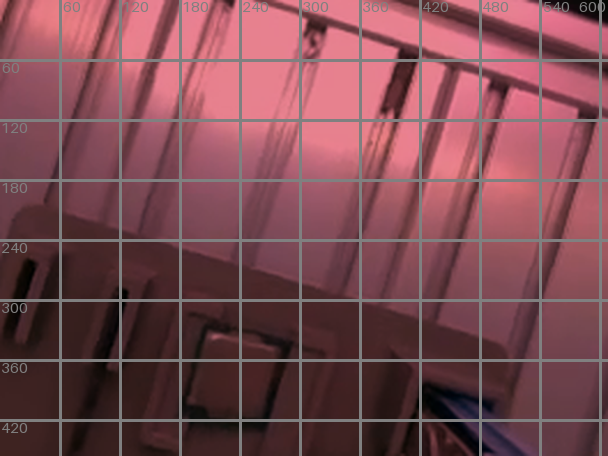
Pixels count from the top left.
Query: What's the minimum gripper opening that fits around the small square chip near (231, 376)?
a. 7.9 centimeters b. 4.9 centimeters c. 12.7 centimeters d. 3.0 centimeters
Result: d
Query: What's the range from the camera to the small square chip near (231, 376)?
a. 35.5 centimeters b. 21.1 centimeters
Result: a
